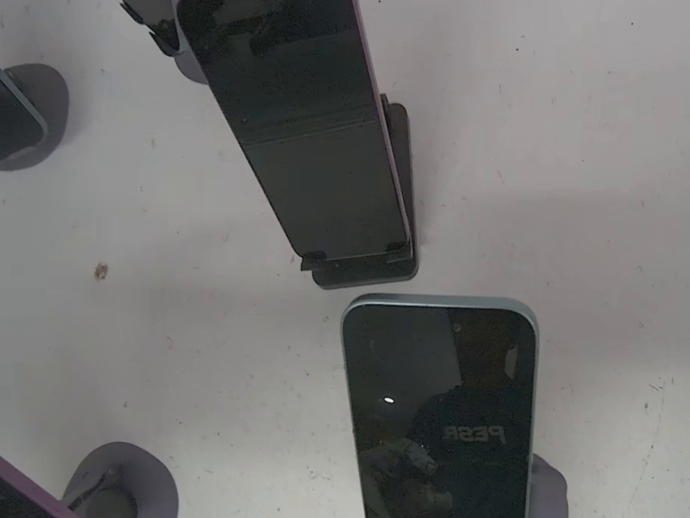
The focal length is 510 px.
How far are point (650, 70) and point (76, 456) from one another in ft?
1.495

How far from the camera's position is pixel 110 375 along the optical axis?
0.372 meters

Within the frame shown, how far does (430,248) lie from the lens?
335mm

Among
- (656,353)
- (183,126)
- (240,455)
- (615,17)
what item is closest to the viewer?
(656,353)

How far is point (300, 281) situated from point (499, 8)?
226 mm

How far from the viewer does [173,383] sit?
1.168 ft

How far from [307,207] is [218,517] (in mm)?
194

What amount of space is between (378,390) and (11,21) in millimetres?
479

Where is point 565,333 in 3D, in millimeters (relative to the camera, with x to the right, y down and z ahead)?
(136, 43, 293)

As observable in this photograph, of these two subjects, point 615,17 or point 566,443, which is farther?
point 615,17

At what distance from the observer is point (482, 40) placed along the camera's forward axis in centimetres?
37.4

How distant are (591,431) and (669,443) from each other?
0.142ft

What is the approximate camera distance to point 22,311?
1.345 ft

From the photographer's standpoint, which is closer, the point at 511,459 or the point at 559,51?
the point at 511,459

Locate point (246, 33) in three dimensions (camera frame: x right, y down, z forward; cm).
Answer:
(-3.5, -7.7, 21.8)

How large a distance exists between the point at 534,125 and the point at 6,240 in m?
0.399

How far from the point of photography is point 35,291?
41.2 cm

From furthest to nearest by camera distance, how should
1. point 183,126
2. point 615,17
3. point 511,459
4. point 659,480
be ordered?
point 183,126 → point 615,17 → point 659,480 → point 511,459

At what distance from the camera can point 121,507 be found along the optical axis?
0.330 metres

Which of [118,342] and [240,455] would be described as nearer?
[240,455]

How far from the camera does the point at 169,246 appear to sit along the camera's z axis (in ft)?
1.283

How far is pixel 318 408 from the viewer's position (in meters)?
0.321

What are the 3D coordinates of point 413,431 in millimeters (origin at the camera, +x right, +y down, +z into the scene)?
(27, 62, 184)
